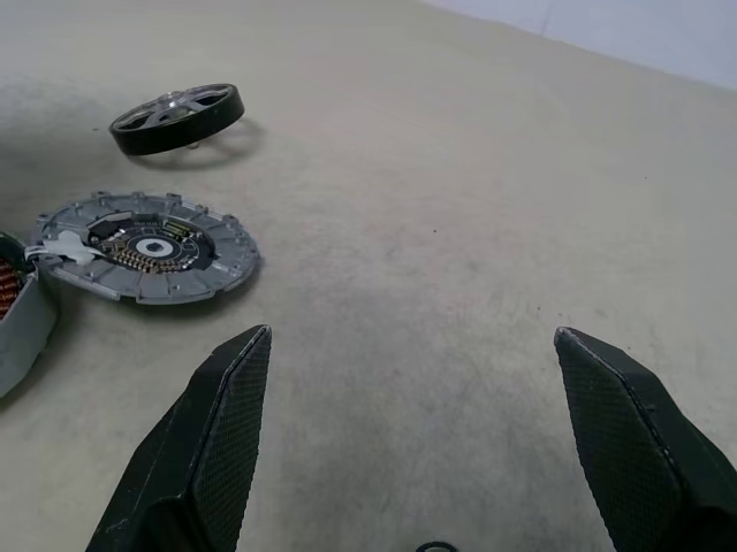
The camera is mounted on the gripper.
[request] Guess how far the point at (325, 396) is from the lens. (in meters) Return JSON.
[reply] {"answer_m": 0.157}
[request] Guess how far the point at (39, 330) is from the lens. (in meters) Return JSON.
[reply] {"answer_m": 0.155}
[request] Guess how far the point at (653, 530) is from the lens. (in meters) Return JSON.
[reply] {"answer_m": 0.067}
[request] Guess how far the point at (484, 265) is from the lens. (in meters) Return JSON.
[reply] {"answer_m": 0.220}
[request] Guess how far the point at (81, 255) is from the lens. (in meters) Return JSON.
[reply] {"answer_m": 0.164}
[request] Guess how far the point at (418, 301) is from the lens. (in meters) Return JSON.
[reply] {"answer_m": 0.196}
